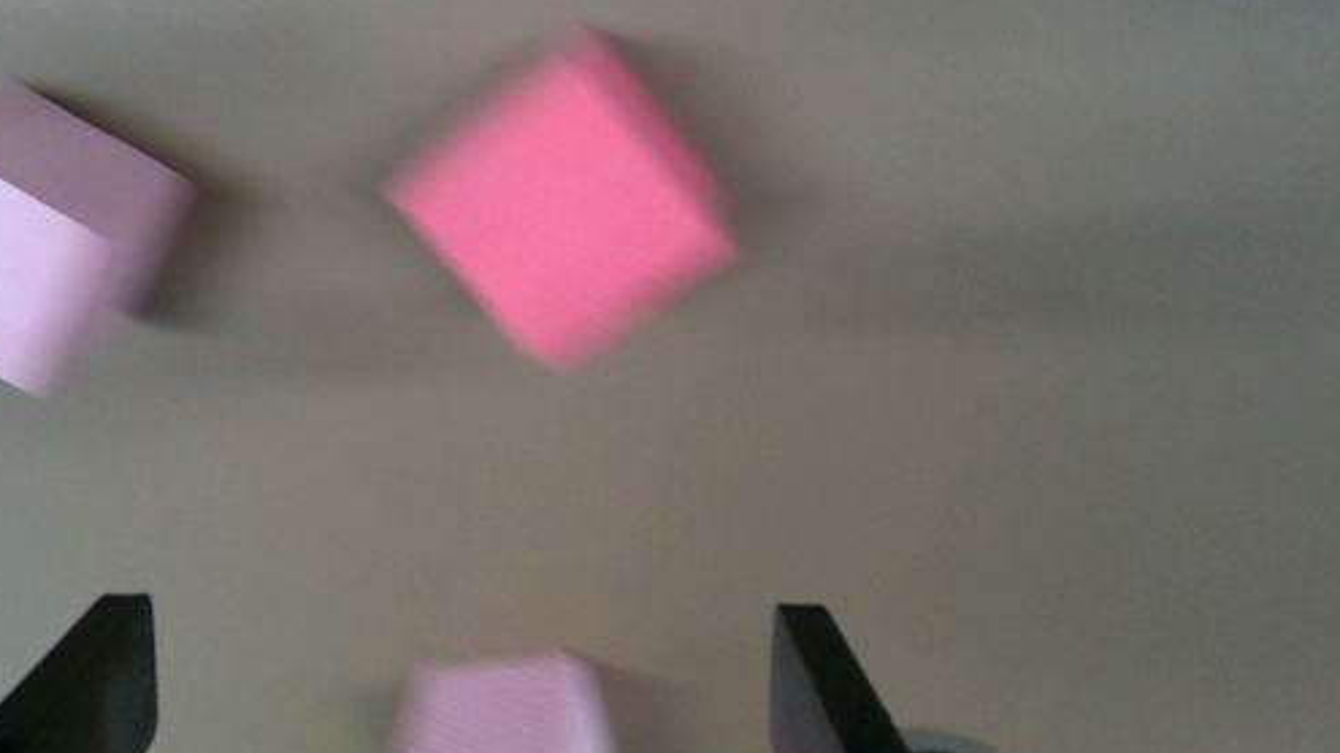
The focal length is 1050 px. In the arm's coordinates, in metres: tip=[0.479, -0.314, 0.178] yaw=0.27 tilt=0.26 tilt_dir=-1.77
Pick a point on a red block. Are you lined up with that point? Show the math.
Red block: at (564, 201)
Spot straight below the gripper: (547, 343)
Offset right in the image ~ 0.006 m
Offset up in the image ~ 0.039 m
Image right, in the arm's axes = (cos(yaw), sin(yaw)) = (cos(0.27), sin(0.27)) = (0.964, 0.267)
Image up, in the arm's axes = (-sin(yaw), cos(yaw)) = (-0.267, 0.964)
Move = offset right * image right + offset up * image up = 0.006 * (0.964, 0.267) + 0.039 * (-0.267, 0.964) = (-0.005, 0.039) m
Target = tip + move = (0.479, -0.314) + (-0.005, 0.039) = (0.474, -0.275) m
Length of the move = sqrt((-0.005)**2 + 0.039**2) = 0.039 m
Lined up (within 0.02 m)? 0.039 >= 0.02, so no
